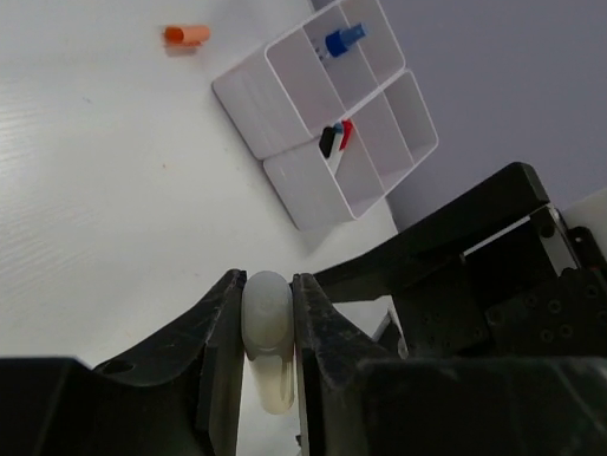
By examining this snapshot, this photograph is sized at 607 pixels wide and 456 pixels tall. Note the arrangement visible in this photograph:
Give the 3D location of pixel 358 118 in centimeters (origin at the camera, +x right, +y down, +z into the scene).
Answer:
(5.9, -11.9, 50.4)

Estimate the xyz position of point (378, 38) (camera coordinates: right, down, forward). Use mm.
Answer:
(80, -203, 496)

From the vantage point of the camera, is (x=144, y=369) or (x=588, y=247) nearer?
(x=144, y=369)

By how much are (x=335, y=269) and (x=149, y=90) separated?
0.847 ft

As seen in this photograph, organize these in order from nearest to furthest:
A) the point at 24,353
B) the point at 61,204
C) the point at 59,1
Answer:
the point at 24,353 → the point at 61,204 → the point at 59,1

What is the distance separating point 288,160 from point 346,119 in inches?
2.66

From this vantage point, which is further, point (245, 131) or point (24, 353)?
point (245, 131)

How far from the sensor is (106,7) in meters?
0.36

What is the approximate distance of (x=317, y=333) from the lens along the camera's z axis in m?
0.09

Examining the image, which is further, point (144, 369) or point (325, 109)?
point (325, 109)

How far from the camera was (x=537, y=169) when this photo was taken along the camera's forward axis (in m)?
0.66

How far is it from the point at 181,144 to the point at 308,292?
30.5 centimetres

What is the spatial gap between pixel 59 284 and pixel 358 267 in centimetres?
19.3

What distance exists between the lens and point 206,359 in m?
0.08

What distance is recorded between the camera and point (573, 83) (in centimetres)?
60.5

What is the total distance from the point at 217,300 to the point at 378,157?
432mm

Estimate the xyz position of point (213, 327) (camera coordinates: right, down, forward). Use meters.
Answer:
(-0.019, 0.020, 0.094)

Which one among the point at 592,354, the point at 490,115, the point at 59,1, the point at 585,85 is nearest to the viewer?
the point at 592,354

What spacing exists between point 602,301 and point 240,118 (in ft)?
1.16

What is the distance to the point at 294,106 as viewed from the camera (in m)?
0.42

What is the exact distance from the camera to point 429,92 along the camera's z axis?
0.69 meters

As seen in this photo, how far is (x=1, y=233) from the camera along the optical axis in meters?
0.26

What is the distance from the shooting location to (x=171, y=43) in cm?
40.8
